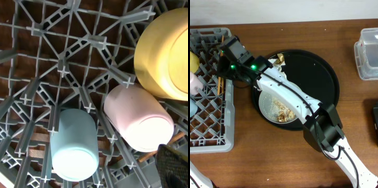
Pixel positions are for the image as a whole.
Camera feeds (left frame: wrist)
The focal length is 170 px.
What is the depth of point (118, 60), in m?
0.26
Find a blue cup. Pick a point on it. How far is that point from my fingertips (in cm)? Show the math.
Where the fingertips would meet: at (73, 154), depth ≈ 9.5 cm
Blue cup: at (74, 146), depth ≈ 19.6 cm
Ahead = object depth - fingertip depth = 19.6 - 9.5 = 10.1 cm
Right of the fingertips ≈ 0.0 cm
Down from the fingertips ≈ 2.6 cm
Total distance = sqrt(ahead^2 + right^2 + down^2) = sqrt(10.1^2 + 0.0^2 + 2.6^2) = 10.4 cm
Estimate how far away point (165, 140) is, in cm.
19.8
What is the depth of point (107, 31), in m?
0.25
